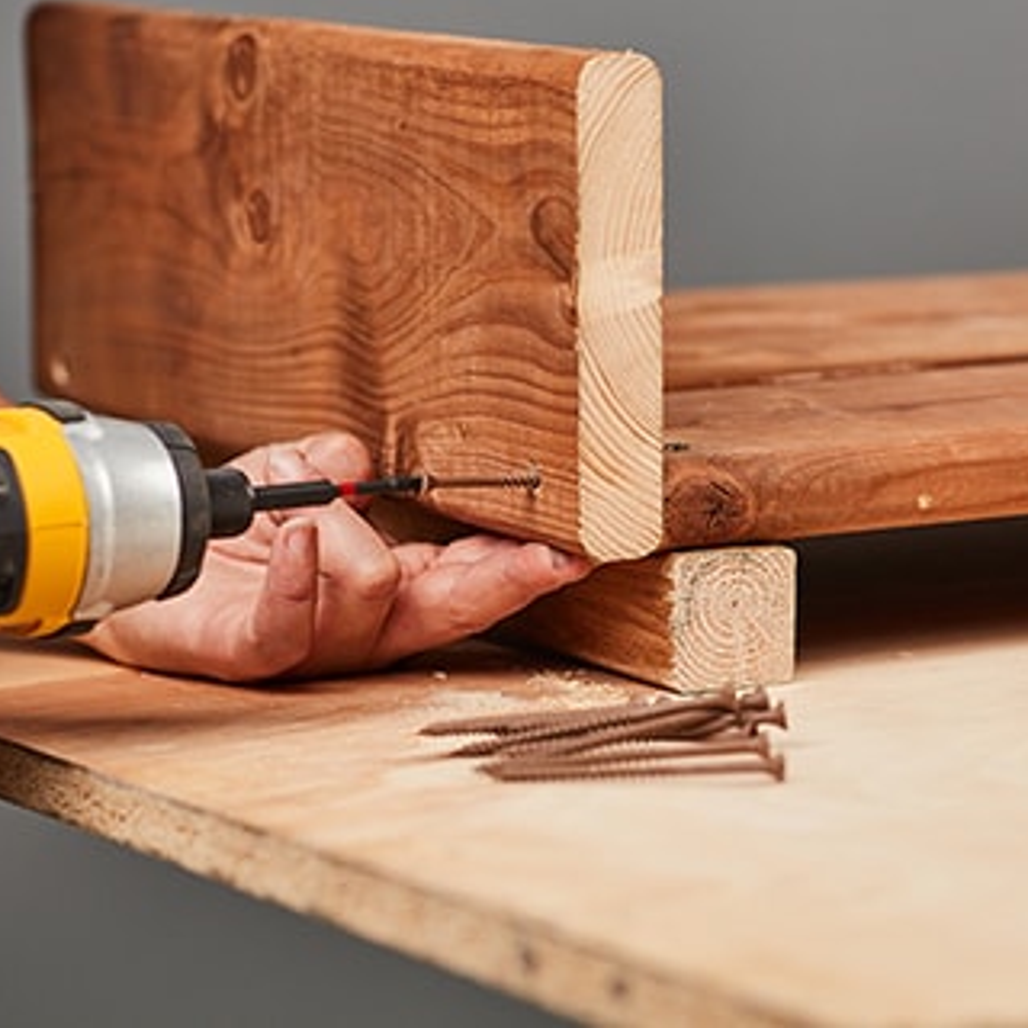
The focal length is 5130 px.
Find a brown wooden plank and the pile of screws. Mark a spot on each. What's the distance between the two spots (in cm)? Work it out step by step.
Brown wooden plank: at (358, 248), depth ≈ 165.0 cm
Pile of screws: at (628, 740), depth ≈ 147.5 cm
Difference across the image ≈ 16.7 cm
Depth difference = 165.0 − 147.5 = 17.5 cm
Straight-line distance = √(difference across the image² + depth difference²) = √(16.7² + 17.5²) = 24.2 cm
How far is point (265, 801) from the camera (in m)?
1.413
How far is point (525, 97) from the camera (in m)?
1.547
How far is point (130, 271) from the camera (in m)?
1.825
